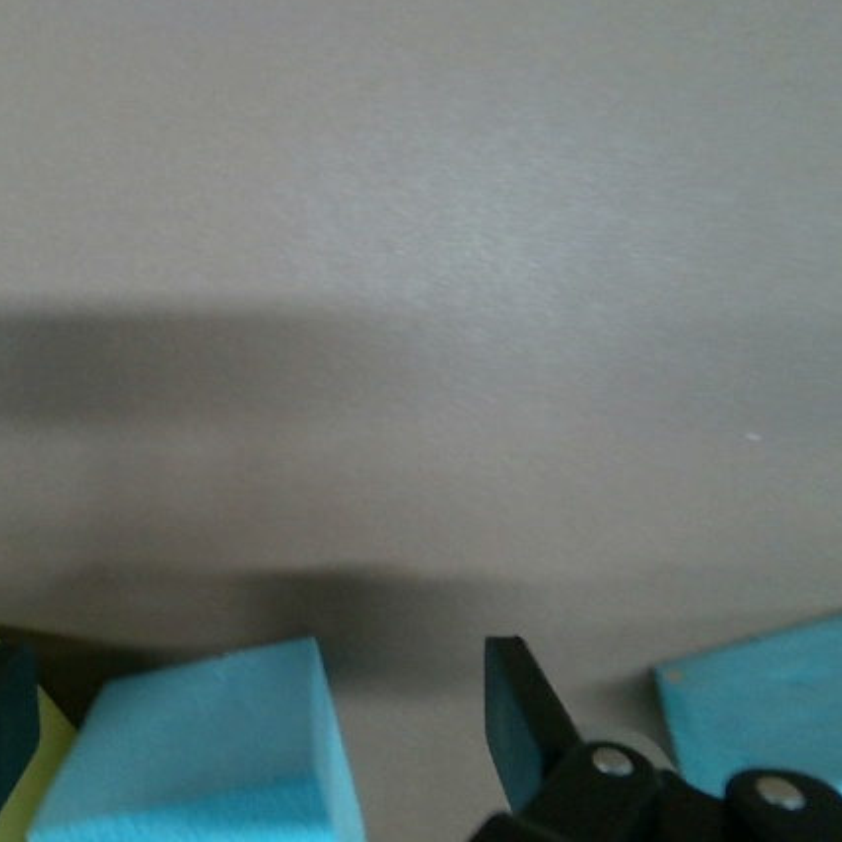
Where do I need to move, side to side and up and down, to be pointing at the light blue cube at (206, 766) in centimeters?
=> left: 1 cm, then down: 2 cm
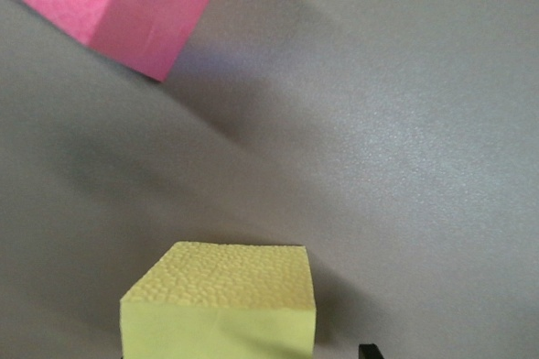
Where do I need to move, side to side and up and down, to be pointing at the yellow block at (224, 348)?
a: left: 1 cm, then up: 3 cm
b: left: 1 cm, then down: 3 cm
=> a
